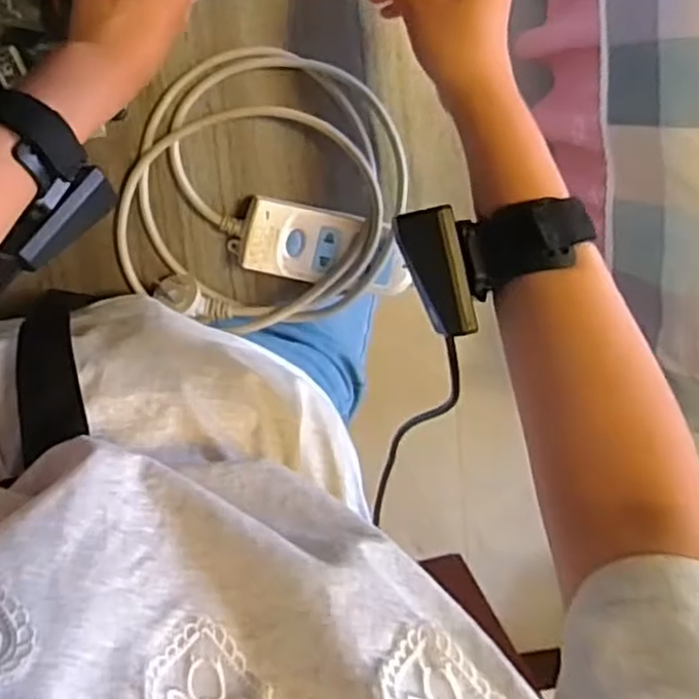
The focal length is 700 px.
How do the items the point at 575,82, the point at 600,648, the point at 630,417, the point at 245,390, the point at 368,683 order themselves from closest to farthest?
the point at 368,683 → the point at 600,648 → the point at 630,417 → the point at 245,390 → the point at 575,82

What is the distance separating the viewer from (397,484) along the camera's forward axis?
1.499 metres

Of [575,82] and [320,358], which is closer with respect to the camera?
[320,358]

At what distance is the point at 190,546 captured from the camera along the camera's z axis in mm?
269

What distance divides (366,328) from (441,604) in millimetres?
435

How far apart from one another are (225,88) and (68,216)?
0.575ft

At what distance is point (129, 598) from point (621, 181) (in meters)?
0.919

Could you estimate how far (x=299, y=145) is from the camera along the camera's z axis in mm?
502

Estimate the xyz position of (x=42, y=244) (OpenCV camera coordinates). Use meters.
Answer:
(-0.169, -0.058, 0.362)

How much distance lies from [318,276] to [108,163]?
17.5 centimetres

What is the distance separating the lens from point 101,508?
25.7 centimetres

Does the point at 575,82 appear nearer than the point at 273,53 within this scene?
No

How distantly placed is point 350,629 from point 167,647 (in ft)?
0.188

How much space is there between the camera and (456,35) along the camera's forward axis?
36.2 cm

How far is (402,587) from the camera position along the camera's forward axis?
0.279 meters

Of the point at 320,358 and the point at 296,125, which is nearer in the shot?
the point at 296,125

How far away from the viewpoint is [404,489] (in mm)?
1497

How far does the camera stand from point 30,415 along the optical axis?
1.138ft

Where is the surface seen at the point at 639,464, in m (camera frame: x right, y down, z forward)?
(0.124, 0.044, 0.351)

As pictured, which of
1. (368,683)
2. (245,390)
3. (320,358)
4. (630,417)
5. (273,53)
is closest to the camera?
(368,683)

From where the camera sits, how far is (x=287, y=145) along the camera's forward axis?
1.644 ft

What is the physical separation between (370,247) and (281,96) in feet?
0.424

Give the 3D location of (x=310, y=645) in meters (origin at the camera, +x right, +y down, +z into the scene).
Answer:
(-0.015, 0.088, 0.243)
